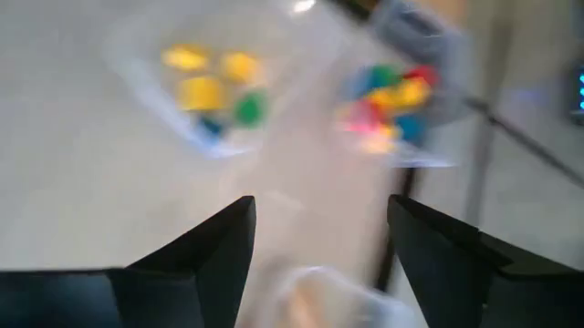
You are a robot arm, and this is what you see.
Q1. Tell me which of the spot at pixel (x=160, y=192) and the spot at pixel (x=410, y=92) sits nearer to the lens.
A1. I'd say the spot at pixel (x=160, y=192).

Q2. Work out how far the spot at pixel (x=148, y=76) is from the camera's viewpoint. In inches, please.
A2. About 12.5 in.

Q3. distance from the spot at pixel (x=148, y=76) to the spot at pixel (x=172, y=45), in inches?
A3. Around 1.9 in, point to point.

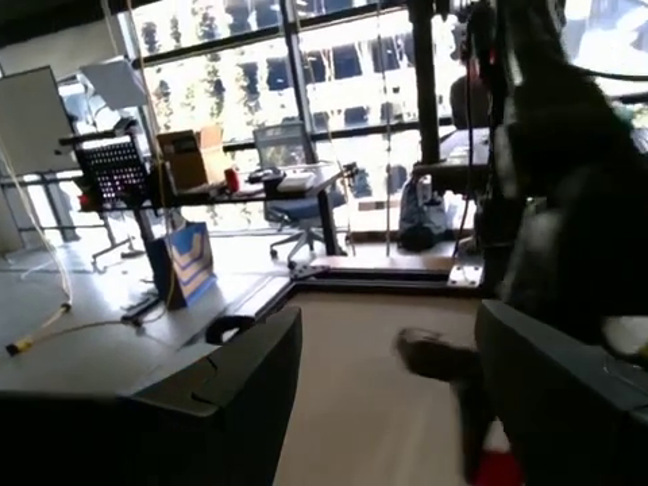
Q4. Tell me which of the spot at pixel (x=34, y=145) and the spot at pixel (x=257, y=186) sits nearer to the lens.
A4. I'd say the spot at pixel (x=257, y=186).

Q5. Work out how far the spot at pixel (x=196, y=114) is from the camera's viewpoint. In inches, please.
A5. About 152.0 in.

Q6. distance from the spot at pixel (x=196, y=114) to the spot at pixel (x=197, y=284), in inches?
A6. Around 64.3 in, point to point.

